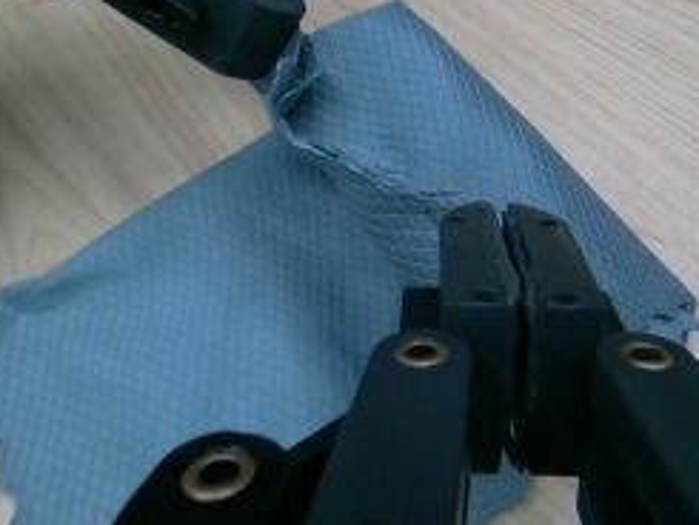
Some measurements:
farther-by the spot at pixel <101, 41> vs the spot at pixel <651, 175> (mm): 76
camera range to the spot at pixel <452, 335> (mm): 71
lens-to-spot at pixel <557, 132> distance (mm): 182
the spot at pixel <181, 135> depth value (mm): 210
